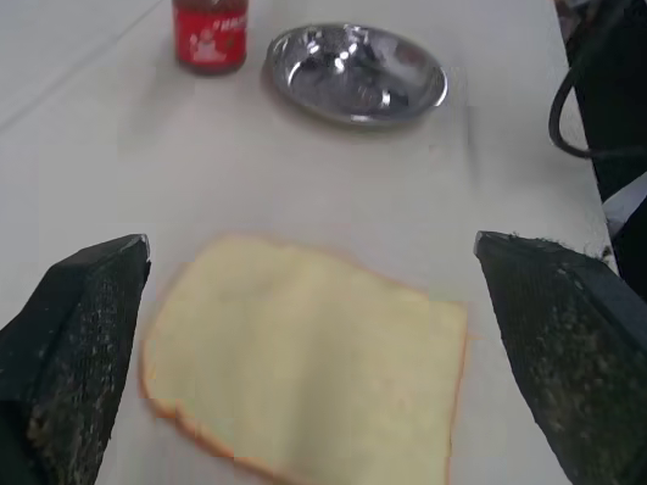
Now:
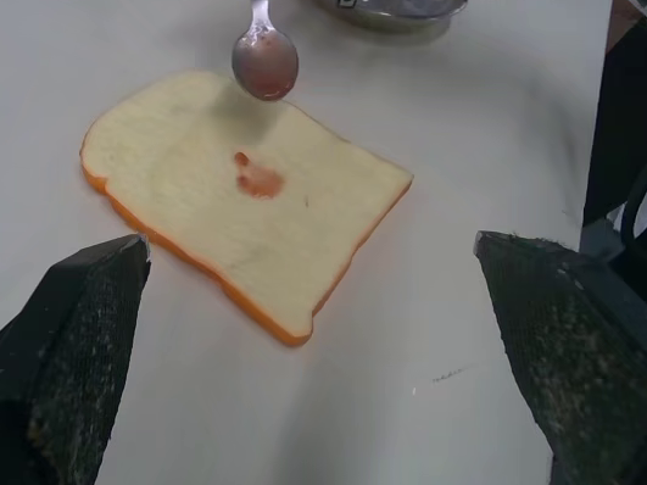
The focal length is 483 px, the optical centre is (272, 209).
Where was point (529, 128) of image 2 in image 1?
[544, 208]
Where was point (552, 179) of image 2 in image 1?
hidden
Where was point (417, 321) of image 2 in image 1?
[519, 479]
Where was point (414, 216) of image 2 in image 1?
[475, 347]
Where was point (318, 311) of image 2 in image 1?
out of view
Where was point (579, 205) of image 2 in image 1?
hidden
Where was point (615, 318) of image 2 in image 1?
on the gripper
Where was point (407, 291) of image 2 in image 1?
[498, 445]
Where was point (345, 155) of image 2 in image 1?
[397, 303]
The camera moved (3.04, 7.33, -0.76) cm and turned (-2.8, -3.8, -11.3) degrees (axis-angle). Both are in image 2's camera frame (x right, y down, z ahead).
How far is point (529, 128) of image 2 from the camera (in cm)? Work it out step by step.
Match in image 1: (544, 208)
Lens distortion: small
Without the rotation = (544, 208) rotated by (2.8, 3.8, 11.3) degrees = (584, 243)
Parallax in y = 243 - 128 = 115 px
Pixels from centre = 243 - 209 = 34 px
Depth = (focal length · move down - pixels from centre · move ahead) / parallax = (483 · 7.33 - 34 · (-0.76)) / 115 = (3540.39 - (-25.84)) / 115 = 3566.23 / 115 = 31.0 cm
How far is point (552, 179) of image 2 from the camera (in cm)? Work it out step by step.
Match in image 1: hidden, so can't triangulate
Depth by eye ≈ 27.6 cm
